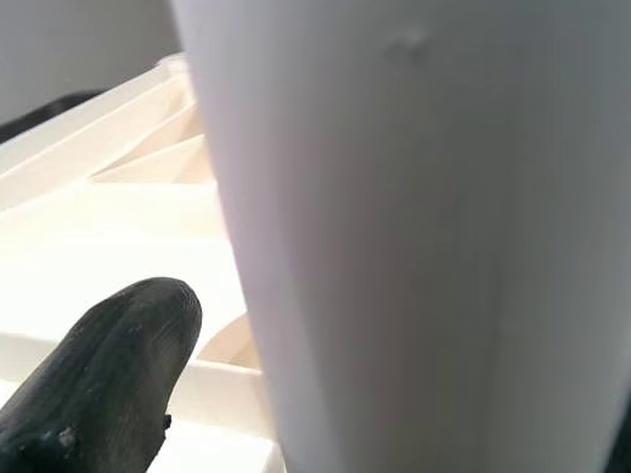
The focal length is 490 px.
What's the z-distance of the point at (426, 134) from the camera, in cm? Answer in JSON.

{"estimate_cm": 4.9}

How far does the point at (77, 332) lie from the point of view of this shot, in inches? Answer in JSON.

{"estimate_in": 2.9}

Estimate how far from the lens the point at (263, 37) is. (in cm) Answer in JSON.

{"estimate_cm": 6.3}

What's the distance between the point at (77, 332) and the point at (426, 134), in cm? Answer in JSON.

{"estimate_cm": 5.9}

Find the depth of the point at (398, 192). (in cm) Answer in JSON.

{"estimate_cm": 5.1}

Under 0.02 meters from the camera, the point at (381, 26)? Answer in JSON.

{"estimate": false}

